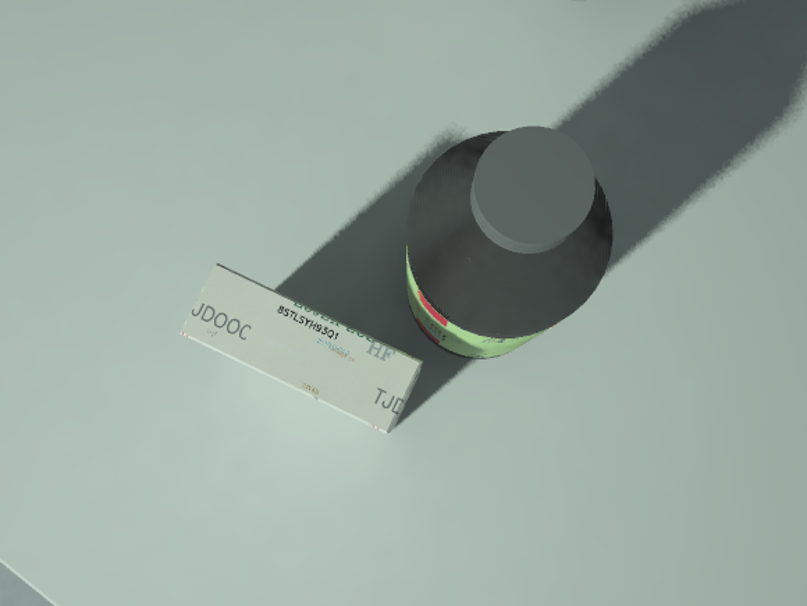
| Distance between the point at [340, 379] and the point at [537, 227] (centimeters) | 10.5 cm |
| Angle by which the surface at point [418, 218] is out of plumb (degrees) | 27° |
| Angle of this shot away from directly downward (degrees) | 7° |
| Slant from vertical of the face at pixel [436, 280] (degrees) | 27° |
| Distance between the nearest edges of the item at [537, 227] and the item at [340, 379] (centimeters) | 1.5 cm |
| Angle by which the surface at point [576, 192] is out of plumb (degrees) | 90° |
